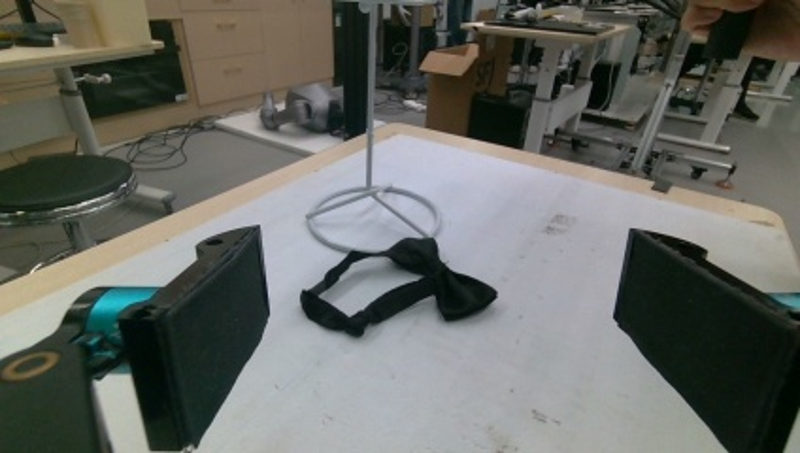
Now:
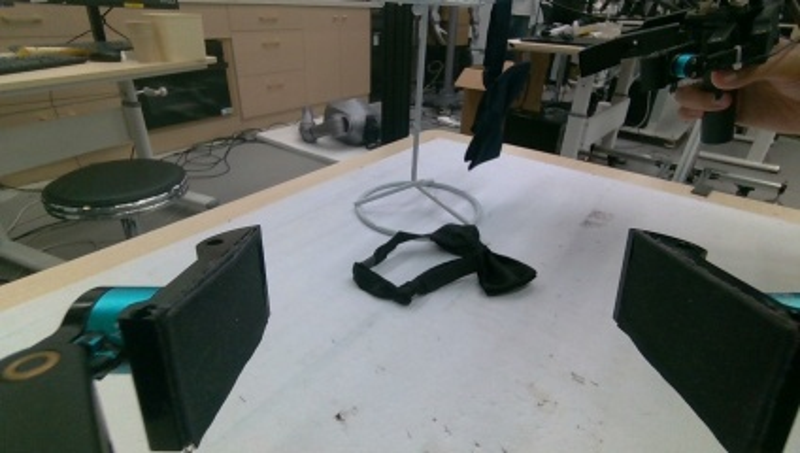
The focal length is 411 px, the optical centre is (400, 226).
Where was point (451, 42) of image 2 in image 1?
[416, 23]
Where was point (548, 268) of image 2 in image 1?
[509, 285]
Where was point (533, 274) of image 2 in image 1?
[493, 295]
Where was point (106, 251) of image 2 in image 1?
[21, 282]
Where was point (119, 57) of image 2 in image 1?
[51, 42]
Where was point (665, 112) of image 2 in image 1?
[625, 93]
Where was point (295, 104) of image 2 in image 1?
[255, 89]
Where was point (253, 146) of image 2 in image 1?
[212, 134]
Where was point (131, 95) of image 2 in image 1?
[69, 83]
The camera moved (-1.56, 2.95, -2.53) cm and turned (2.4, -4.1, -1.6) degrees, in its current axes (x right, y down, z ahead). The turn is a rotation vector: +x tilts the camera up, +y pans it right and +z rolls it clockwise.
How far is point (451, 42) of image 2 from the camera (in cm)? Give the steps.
Same point in image 1: (416, 23)
Lens distortion: small
Without the rotation = (416, 23) rotated by (-2.4, 4.1, 1.6) degrees = (450, 44)
Shift in y = 44 - 42 = 2 px, too small to triangulate
Depth by eye ≈ 343.0 cm
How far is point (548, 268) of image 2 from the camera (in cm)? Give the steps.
Same point in image 1: (509, 285)
Lens distortion: small
Without the rotation = (509, 285) rotated by (-2.4, 4.1, 1.6) degrees = (540, 308)
Shift in y = 308 - 268 = 40 px
Pixels from centre = 308 - 226 = 82 px
Depth = (focal length * move down - pixels from centre * move ahead) / shift = (411 * 2.95 - 82 * (-2.53)) / 40 = (1212.45 - (-207.46)) / 40 = 1419.91 / 40 = 35.5 cm
